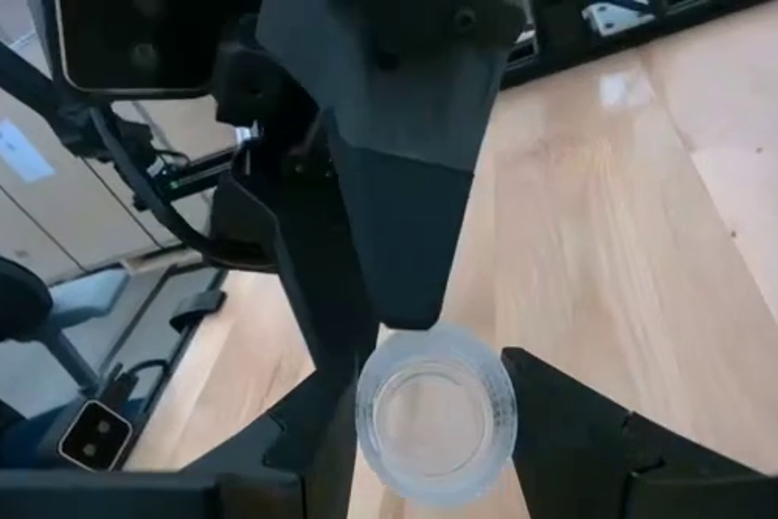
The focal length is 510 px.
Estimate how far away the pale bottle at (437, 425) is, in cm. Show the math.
Physical span ≈ 3.5 cm
Endpoints: (437, 323), (437, 504)
Span in pixels = 504 - 323 = 181 px
Depth = focal length · physical span / span in pixels = 510 · 3.5 / 181 = 9.9 cm
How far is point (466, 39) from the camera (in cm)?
11.5
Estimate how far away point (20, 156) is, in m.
2.281
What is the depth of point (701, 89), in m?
0.407
